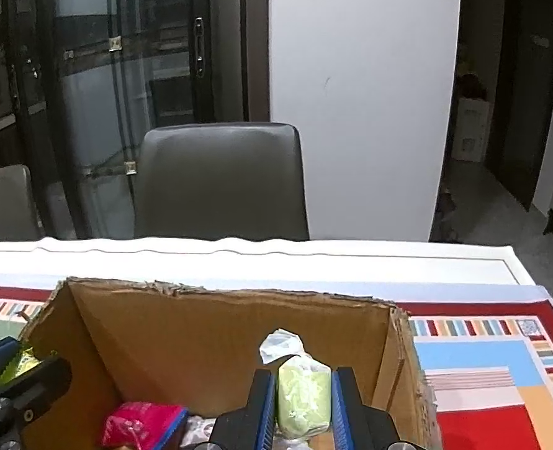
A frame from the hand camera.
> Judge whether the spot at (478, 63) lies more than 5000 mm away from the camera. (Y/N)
N
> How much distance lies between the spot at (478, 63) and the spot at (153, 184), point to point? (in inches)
I get 129.3 in.
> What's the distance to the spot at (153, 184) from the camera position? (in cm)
83.6 cm from the camera.
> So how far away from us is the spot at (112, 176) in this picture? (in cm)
It's roughly 152.1 cm from the lens.
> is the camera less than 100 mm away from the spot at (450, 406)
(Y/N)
N
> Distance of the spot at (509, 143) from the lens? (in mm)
Roughly 2653 mm.
